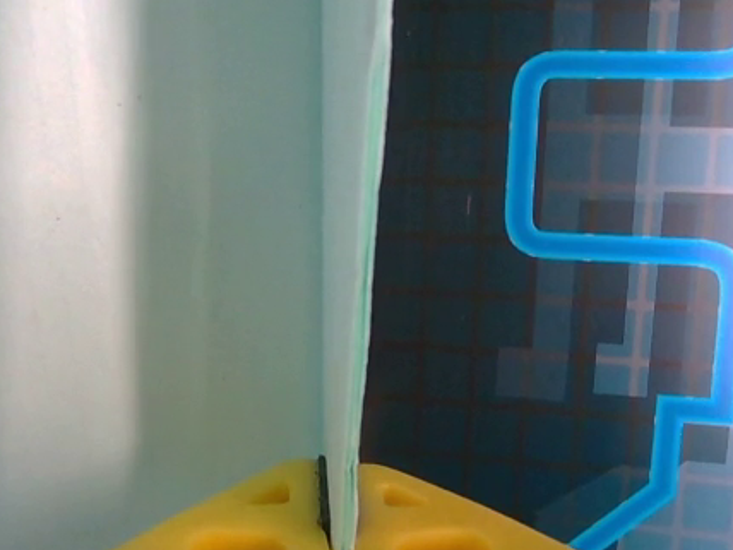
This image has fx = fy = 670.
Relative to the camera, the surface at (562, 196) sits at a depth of 0.438 m.
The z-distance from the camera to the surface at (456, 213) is 0.446 m.
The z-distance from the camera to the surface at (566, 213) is 0.439 m.
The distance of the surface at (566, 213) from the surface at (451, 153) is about 0.083 m.
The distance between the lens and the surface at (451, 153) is 0.441 m.
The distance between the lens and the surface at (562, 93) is 0.429 m.
